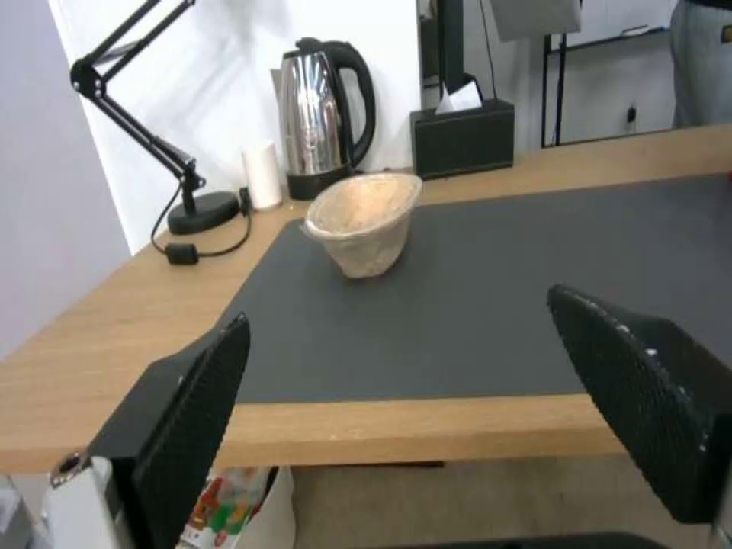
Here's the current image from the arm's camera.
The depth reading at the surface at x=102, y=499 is 6.4 cm.
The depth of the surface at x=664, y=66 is 243.3 cm.
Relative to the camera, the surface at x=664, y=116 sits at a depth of 252.7 cm.
